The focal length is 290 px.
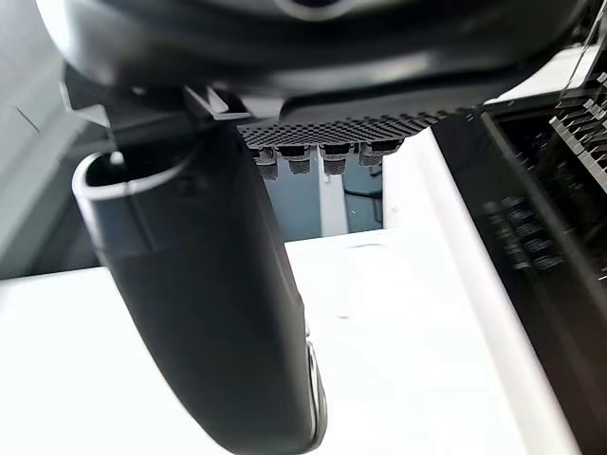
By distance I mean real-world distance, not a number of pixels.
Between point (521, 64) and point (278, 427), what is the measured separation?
99 mm

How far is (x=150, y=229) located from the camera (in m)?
0.050

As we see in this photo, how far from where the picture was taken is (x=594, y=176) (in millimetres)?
461

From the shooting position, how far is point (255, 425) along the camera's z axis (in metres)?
0.079

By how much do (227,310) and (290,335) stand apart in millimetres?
20

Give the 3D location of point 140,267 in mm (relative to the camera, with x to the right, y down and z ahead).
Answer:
(-31, 7, 53)

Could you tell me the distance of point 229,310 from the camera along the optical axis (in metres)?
0.061

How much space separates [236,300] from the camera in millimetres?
61

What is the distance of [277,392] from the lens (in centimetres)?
7.5

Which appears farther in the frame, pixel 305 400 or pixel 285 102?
pixel 305 400

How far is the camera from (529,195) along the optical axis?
0.462 m

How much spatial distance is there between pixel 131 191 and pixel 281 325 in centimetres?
4.3

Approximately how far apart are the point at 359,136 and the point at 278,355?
0.062 meters

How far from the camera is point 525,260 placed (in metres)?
0.393

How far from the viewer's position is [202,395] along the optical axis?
0.228 ft

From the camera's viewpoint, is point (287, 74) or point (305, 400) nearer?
point (287, 74)

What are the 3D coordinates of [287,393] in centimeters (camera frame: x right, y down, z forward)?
(-0.6, 4.3, 7.7)

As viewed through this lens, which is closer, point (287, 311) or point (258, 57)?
point (258, 57)

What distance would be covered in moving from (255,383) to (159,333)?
2.7 cm

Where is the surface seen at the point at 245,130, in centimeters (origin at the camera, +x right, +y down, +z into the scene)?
(-1.4, -2.3, 6.4)
